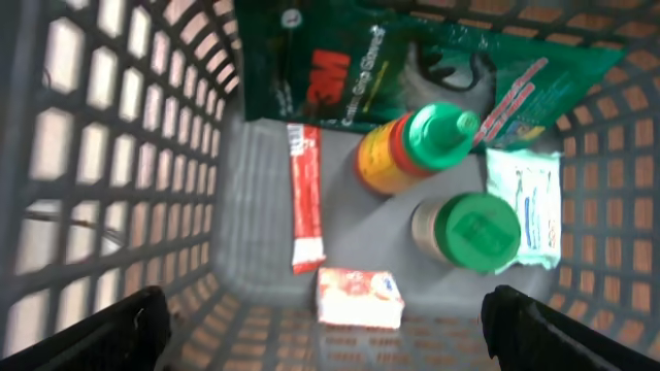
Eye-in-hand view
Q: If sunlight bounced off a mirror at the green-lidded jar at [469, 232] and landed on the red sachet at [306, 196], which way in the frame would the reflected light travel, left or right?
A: Left.
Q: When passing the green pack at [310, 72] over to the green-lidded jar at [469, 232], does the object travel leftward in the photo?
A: No.
